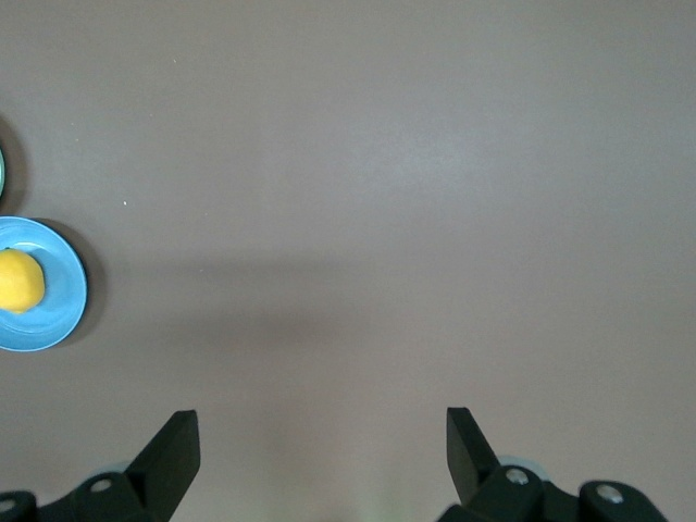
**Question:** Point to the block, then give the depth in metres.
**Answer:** I don't see any block in this image.

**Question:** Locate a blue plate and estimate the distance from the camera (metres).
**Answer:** 64,310, 0.621 m

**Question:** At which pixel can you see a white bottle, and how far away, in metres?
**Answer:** I don't see a white bottle.

